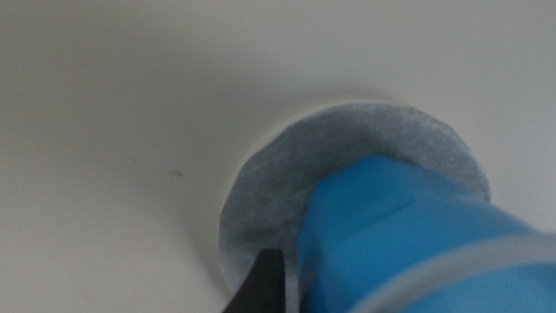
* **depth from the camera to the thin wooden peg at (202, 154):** Not visible.
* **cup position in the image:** (442, 259)
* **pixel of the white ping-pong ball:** Not in view.
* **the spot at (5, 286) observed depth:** 0.142 metres.
